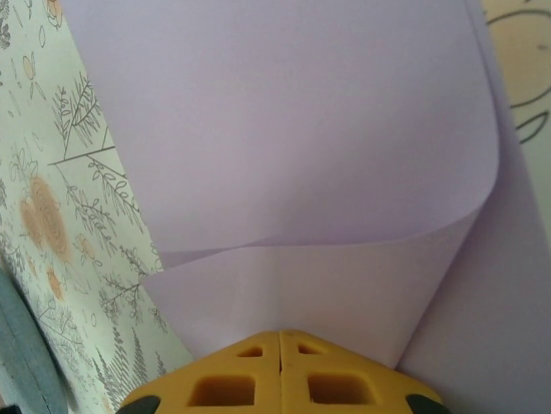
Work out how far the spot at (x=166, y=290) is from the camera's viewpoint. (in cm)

12.7 cm

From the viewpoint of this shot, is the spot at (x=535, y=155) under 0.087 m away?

Yep

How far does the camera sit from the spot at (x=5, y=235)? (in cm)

30.0 cm

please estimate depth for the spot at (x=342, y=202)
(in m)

0.071 m

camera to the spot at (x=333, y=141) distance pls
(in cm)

6.8 cm

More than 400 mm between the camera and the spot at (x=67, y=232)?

Nope

